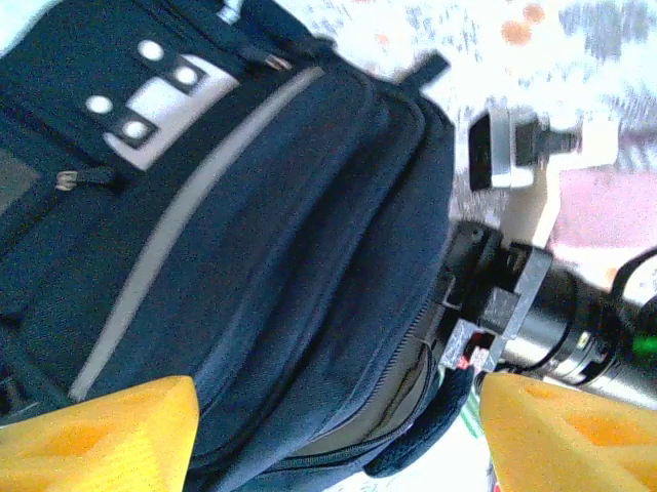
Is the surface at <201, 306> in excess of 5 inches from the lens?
Yes
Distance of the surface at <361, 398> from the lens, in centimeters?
I'd say 15.7 centimeters.
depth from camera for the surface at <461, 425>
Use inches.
I'd say 13.1 inches.
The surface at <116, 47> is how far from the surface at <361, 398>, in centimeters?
Roughly 32.9 centimeters.
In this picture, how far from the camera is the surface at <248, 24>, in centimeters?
About 34.3 centimeters.
